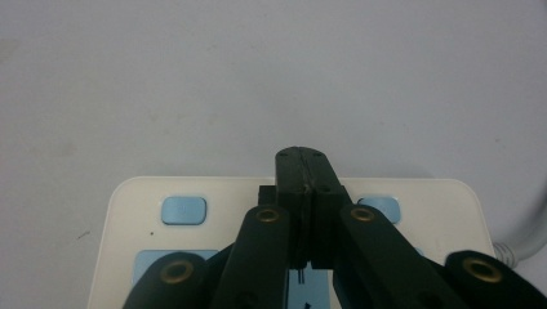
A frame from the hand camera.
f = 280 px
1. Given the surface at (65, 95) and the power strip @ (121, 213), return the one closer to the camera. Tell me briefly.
The power strip @ (121, 213), I think.
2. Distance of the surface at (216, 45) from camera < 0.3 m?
yes
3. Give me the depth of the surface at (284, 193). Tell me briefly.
0.08 m or so.
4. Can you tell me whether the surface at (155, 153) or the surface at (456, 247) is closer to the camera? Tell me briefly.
Going with the surface at (456, 247).
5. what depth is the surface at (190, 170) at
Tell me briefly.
It's 0.15 m away.
